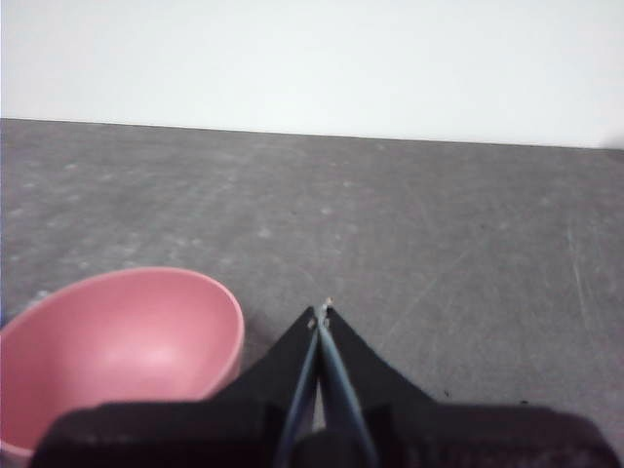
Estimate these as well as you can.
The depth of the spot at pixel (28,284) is 43 cm.
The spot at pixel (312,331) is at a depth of 11 cm.
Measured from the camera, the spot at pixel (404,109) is 76 cm away.
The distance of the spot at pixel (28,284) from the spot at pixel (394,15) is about 62 cm.
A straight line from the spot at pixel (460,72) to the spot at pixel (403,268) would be 42 cm long.
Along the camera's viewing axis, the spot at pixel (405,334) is 37 cm out.
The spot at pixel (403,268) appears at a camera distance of 45 cm.
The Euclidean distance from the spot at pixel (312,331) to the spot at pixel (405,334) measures 27 cm.
